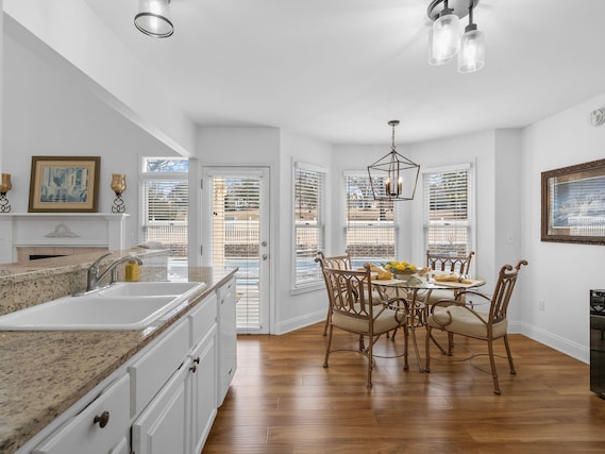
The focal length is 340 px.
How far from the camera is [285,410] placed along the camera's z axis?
2.40m

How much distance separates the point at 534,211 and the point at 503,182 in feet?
1.56

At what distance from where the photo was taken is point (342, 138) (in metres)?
4.67

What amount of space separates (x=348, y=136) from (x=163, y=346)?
152 inches

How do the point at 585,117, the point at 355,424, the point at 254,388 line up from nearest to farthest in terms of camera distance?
1. the point at 355,424
2. the point at 254,388
3. the point at 585,117

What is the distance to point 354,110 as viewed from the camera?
11.7 feet

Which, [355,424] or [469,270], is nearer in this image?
[355,424]

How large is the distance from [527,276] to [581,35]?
2.79 metres

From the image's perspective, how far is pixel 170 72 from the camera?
269 centimetres

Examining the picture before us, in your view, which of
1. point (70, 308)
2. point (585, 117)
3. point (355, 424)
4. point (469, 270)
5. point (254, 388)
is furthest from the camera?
point (469, 270)

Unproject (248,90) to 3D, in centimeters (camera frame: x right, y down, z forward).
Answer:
(-49, -124, 305)

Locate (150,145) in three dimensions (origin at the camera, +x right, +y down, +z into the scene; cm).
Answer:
(-224, -121, 494)

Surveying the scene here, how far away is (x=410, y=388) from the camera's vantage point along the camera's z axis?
272cm

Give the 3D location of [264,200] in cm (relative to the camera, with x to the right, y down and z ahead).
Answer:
(-47, -33, 415)

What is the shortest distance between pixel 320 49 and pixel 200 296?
1.82 meters

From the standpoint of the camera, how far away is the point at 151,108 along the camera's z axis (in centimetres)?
273

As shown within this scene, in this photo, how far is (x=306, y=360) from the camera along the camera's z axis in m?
3.28

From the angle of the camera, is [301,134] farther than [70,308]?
Yes

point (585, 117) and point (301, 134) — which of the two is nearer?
point (585, 117)

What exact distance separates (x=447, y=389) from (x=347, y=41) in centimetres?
272

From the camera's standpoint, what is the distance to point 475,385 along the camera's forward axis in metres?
2.77

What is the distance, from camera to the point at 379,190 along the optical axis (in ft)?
16.3

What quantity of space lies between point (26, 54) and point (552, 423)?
7.46m
